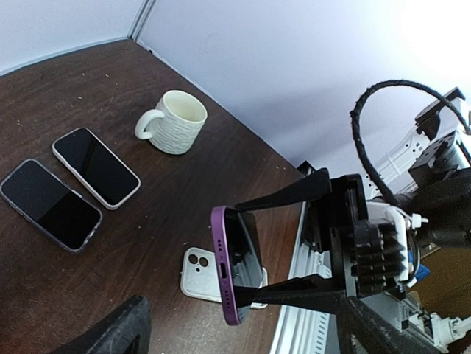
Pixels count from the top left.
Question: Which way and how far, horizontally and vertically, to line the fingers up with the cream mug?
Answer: 12.0cm to the left and 2.0cm up

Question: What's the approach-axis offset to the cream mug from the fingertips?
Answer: 34.8cm

